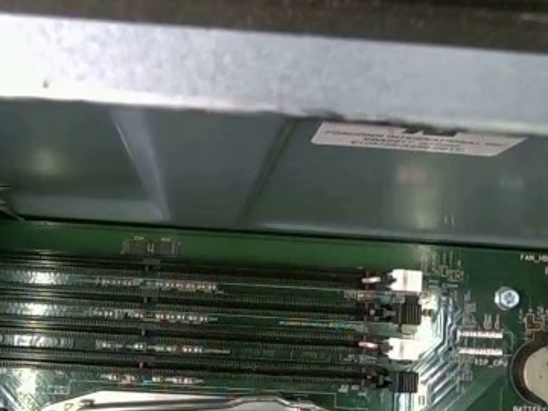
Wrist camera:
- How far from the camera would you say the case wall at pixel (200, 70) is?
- 4.9 cm
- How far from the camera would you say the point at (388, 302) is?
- 18.8 cm
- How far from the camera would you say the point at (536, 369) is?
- 19.5 cm
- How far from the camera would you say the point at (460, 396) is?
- 19.6 cm
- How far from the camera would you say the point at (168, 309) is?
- 18.8 cm
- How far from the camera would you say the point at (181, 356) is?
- 18.6 cm
